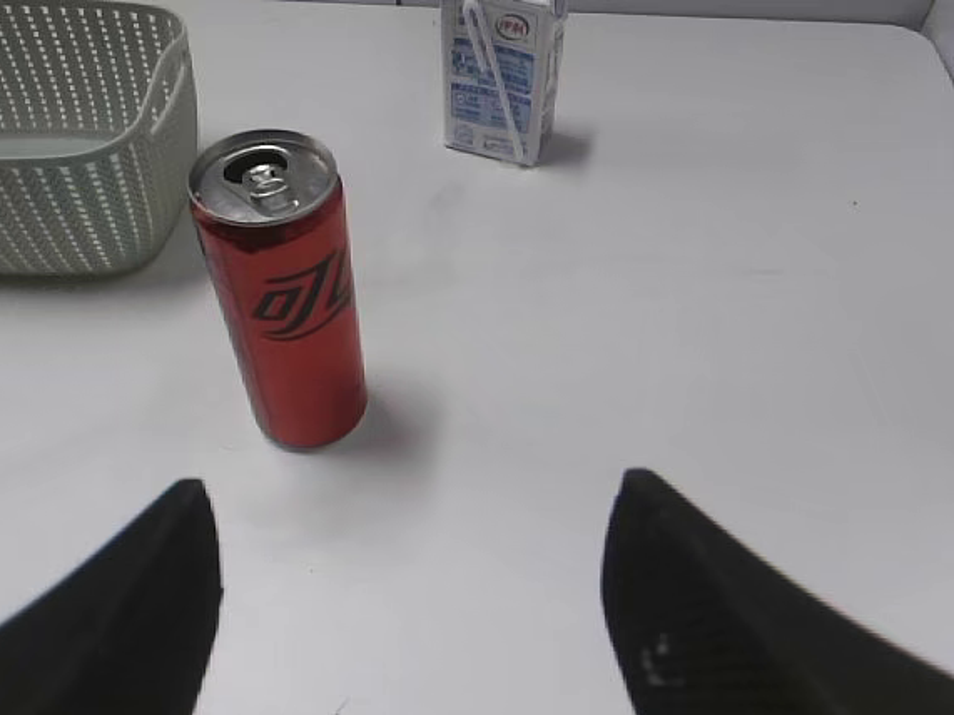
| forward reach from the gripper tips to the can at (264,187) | 7.5 inches. |
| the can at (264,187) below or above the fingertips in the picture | Above. |
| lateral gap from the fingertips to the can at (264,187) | Left by 1.9 inches. |
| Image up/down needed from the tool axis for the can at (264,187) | Up. |
